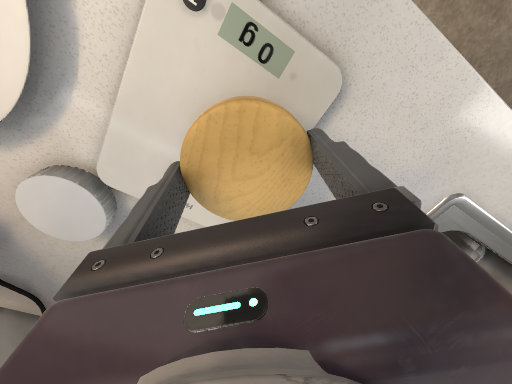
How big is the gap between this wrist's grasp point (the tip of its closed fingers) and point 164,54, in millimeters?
109

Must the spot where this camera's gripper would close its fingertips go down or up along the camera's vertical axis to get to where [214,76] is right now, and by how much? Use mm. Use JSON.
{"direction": "up", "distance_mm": 73}

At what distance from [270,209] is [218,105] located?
90 millimetres

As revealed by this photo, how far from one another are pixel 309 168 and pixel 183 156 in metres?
0.09

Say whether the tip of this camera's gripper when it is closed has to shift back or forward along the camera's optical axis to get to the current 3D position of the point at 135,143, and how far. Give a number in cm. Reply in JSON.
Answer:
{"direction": "forward", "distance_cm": 3.8}

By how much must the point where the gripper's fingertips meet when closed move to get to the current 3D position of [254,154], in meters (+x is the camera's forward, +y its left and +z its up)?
(-0.022, -0.006, 0.000)

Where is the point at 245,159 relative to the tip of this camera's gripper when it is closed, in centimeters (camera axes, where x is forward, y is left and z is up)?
(-2.0, 0.0, -0.3)

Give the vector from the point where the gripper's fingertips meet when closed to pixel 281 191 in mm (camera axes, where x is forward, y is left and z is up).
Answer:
(-5, -28, -26)

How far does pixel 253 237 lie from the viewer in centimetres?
6.9

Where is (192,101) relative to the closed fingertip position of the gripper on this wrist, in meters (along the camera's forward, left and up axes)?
(0.021, 0.050, 0.055)

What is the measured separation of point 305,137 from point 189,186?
3.68 inches

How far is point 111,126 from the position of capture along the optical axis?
0.695 ft

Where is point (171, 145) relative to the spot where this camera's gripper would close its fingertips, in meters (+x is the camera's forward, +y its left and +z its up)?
(0.041, 0.077, 0.020)

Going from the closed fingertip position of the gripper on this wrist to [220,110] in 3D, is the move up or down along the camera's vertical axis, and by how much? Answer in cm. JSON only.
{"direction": "up", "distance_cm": 2.6}

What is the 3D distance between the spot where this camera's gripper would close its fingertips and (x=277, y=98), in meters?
0.07

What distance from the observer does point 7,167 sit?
24.6 centimetres

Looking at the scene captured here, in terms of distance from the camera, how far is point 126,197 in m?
0.27

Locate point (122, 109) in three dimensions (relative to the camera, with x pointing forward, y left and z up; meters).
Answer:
(0.205, 0.121, 0.075)

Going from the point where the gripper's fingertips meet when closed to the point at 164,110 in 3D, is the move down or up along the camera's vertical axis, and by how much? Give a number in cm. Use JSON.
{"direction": "up", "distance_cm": 4.8}

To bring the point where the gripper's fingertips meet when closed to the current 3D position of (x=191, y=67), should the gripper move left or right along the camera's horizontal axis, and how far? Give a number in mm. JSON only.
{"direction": "left", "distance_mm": 47}
